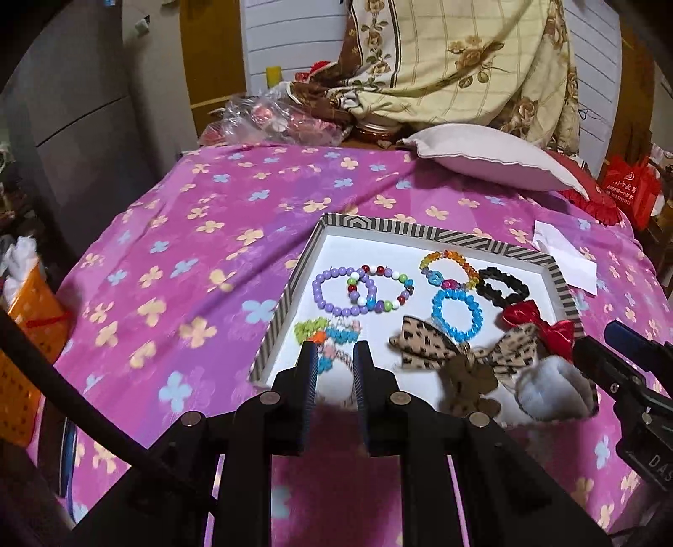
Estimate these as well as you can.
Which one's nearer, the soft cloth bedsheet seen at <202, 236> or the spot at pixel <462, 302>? The spot at pixel <462, 302>.
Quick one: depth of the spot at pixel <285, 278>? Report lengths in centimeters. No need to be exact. Approx. 30 cm.
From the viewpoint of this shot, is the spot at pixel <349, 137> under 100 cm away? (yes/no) Yes.
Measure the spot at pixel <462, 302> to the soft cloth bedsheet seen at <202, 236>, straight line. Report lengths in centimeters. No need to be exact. Approx. 38 cm.
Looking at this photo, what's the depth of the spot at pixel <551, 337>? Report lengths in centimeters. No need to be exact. Approx. 20 cm.
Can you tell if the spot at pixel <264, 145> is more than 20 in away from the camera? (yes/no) Yes.
